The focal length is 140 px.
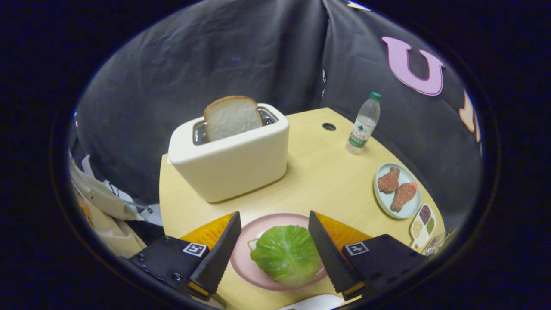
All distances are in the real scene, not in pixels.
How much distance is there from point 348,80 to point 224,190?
0.687 metres

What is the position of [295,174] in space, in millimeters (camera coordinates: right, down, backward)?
(41, 40, -364)

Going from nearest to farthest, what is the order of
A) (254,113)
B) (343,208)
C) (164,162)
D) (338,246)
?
(338,246) → (254,113) → (343,208) → (164,162)

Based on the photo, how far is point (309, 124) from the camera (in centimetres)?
52.4

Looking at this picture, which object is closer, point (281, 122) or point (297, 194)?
point (281, 122)

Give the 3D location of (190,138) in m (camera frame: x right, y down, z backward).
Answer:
(-0.144, -0.041, -0.194)

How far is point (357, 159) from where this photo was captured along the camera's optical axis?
396 mm

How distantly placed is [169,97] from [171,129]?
18.4 cm

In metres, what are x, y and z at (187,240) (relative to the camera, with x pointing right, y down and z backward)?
(-0.067, 0.067, -0.070)

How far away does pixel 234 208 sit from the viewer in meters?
0.283

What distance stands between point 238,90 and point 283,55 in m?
0.271

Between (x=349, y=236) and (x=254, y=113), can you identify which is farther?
(x=254, y=113)

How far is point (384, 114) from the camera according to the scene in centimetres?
44.0

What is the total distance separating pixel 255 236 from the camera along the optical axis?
226 mm

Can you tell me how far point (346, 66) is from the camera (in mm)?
439

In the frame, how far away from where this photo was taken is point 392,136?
1.464 feet

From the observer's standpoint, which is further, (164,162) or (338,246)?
(164,162)

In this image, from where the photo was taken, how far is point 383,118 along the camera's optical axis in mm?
453

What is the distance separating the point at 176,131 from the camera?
8.34 inches

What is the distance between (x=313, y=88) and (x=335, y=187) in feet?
1.922

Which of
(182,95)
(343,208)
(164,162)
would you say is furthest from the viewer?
(182,95)

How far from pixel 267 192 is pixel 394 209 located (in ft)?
1.105

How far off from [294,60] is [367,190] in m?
0.646
